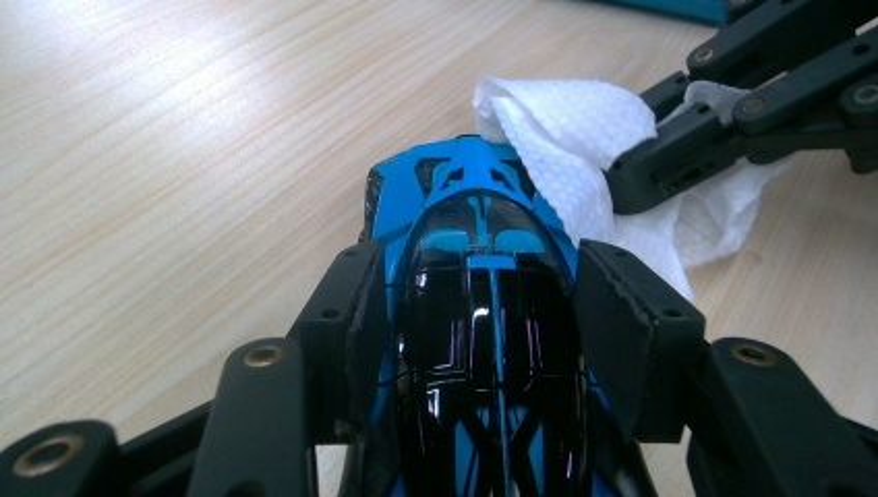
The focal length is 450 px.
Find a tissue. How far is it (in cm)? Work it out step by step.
Pixel: (572, 121)
Edge pixels: (573, 239), (642, 102)
Size in pixels = √((642 − 573)² + (239 − 102)²) = 153 px
Actual size ≈ 4.6 cm
Distance from the camera = focal length × actual size / size in pixels = 450 × 4.6 / 153 = 13.5 cm
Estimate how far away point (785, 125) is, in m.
0.115
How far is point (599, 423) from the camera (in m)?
0.087
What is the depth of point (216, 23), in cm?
21.0
